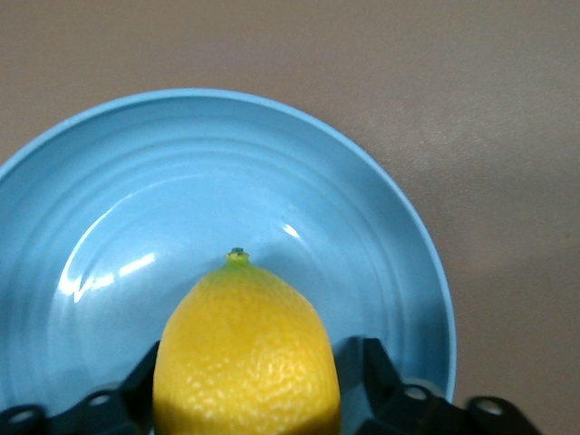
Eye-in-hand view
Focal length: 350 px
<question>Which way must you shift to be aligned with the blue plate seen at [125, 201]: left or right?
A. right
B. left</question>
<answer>B</answer>
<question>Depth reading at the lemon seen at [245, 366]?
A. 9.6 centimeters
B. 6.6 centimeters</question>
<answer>A</answer>
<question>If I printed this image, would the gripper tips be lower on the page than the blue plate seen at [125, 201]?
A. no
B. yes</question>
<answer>B</answer>
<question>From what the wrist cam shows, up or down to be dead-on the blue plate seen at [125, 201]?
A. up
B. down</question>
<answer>A</answer>
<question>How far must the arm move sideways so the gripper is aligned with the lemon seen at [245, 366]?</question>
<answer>left: 0.3 centimeters</answer>
